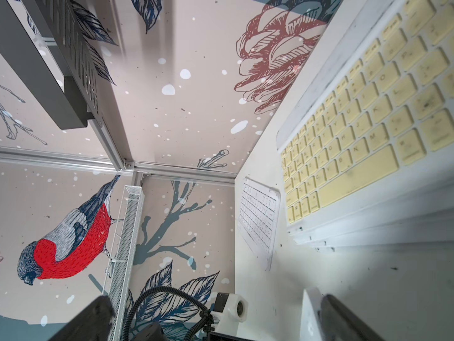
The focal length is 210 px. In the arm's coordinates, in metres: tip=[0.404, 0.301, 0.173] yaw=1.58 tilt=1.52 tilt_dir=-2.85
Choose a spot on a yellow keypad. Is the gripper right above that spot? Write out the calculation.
Yellow keypad: pixel (438, 128)
Going straight down, the gripper lands at: (311, 314)
Gap right in the image ~ 0.063 m
Gap up in the image ~ 0.073 m
Image right, in the arm's axes = (cos(yaw), sin(yaw)) = (cos(1.58), sin(1.58)) = (-0.009, 1.000)
Image up, in the arm's axes = (-sin(yaw), cos(yaw)) = (-1.000, -0.009)
Move = gap right * image right + gap up * image up = 0.063 * (-0.009, 1.000) + 0.073 * (-1.000, -0.009) = (-0.074, 0.062) m
New position = tip + move = (0.404, 0.301) + (-0.074, 0.062) = (0.330, 0.363) m
Length of the move = sqrt((-0.074)**2 + 0.062**2) = 0.097 m
Lined up (within 0.02 m)? 0.097 >= 0.02, so no
